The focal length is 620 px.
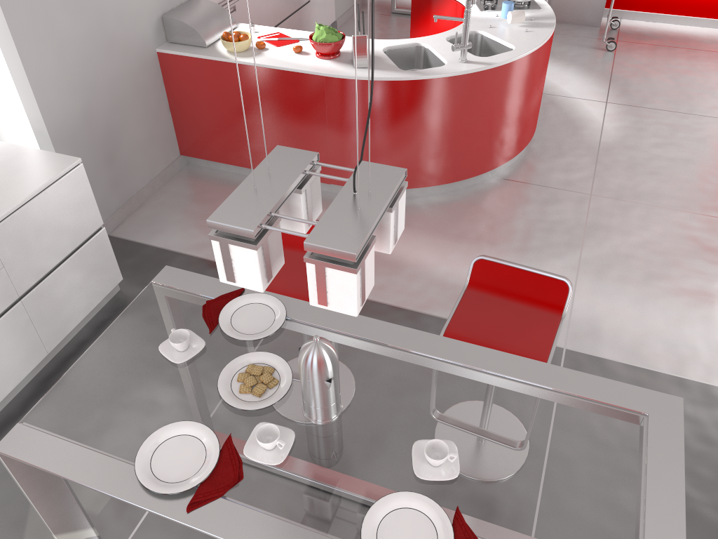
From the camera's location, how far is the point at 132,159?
4.09m

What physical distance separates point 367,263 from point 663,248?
10.6ft

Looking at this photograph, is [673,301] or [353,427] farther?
[673,301]

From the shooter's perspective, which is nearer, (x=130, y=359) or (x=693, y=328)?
(x=130, y=359)

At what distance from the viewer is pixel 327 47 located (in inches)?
150

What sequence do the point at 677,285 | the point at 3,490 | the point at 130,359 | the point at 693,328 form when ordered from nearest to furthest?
1. the point at 130,359
2. the point at 3,490
3. the point at 693,328
4. the point at 677,285

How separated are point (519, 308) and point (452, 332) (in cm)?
30

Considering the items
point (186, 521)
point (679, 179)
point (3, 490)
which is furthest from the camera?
point (679, 179)

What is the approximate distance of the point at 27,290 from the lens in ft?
9.55

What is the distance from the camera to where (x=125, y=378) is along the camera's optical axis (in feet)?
5.96

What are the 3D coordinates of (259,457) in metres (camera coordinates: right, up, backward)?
(-0.25, -0.48, -1.60)

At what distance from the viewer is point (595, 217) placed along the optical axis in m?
4.07

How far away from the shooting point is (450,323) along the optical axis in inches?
91.6

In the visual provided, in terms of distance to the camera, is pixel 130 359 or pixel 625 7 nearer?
pixel 130 359

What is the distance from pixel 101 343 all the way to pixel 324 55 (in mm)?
2586

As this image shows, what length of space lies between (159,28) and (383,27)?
130 inches

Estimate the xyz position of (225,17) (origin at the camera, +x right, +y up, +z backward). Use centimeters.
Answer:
(-91, 173, -426)

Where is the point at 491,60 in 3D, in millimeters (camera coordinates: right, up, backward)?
(821, 1290, -3844)

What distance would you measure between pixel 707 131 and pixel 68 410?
197 inches

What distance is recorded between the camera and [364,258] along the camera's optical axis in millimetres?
1135

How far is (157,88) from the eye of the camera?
418 cm

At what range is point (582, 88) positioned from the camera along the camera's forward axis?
218 inches

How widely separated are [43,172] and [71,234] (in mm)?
327
